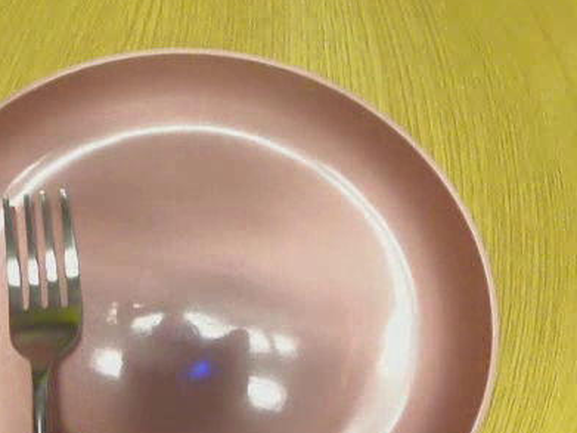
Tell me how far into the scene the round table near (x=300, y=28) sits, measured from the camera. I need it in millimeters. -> About 219mm
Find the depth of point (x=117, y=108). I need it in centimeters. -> About 15.7cm
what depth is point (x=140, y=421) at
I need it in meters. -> About 0.130m
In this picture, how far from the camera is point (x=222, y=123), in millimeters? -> About 170mm
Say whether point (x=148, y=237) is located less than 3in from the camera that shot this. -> No
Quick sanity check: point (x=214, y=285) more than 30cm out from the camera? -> No
